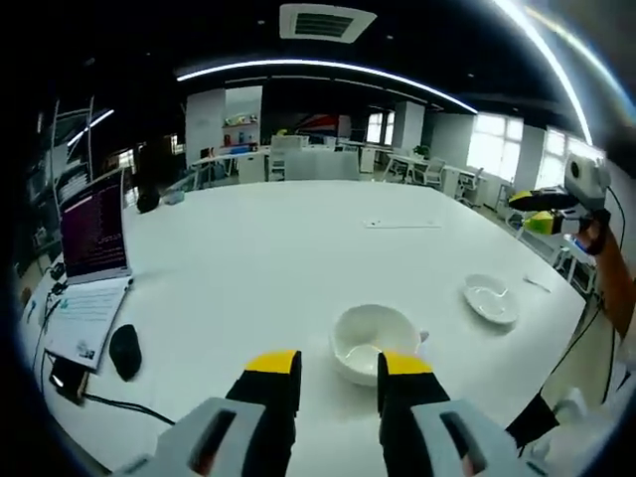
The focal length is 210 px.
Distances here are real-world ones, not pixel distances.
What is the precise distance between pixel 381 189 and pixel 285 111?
5.301 meters

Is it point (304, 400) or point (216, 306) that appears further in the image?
point (216, 306)

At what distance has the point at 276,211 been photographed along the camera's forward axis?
65.9 centimetres

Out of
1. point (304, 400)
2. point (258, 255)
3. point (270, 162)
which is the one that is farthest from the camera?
point (270, 162)

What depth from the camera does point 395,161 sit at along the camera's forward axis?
4266 mm

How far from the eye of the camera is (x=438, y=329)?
0.977 ft

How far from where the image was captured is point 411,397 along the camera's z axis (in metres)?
0.063

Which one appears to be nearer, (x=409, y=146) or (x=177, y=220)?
(x=177, y=220)

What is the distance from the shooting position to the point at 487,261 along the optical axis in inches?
19.34

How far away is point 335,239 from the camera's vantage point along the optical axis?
1.697 feet

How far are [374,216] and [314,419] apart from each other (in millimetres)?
607

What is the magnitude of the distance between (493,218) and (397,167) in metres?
2.456

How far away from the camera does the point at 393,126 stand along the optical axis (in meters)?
5.400

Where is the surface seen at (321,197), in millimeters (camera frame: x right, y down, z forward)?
(-48, -239, 804)

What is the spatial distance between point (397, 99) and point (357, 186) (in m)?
5.810

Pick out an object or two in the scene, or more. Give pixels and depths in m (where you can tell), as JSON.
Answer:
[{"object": "white bench", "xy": [288, 259], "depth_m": 0.433}, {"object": "laptop", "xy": [91, 260]}, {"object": "white coffee cup", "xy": [376, 343], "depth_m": 0.260}]

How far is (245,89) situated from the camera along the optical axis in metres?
2.711

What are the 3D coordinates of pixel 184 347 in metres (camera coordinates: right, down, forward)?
(-0.217, 0.130, 0.227)
